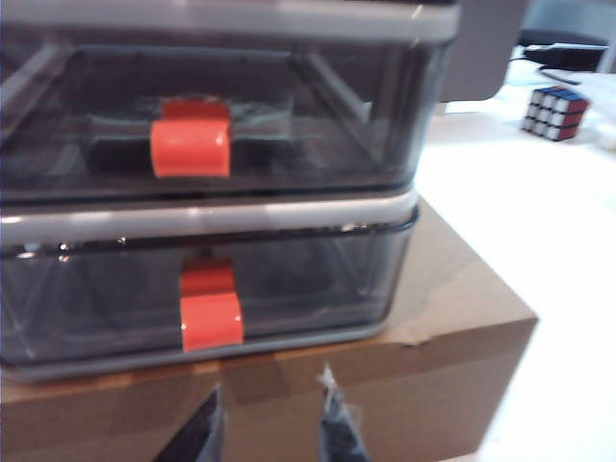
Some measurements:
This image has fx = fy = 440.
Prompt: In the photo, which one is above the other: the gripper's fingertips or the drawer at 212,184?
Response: the drawer at 212,184

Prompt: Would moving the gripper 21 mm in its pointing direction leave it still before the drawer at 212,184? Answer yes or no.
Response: yes

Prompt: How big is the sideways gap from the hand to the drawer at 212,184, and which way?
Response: left by 19 mm

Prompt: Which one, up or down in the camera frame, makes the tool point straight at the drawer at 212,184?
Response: up

